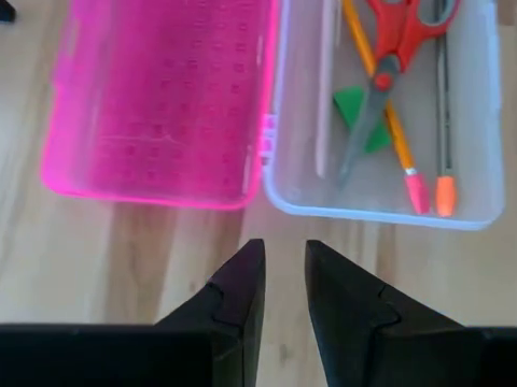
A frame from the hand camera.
Suppose the lens faces south horizontally: is the orange pencil located at 418,191 more to the west or east of the image centre?
Answer:
west
Which direction, right or left, would a camera pan that heads away from the orange pencil located at 418,191?
Answer:
left
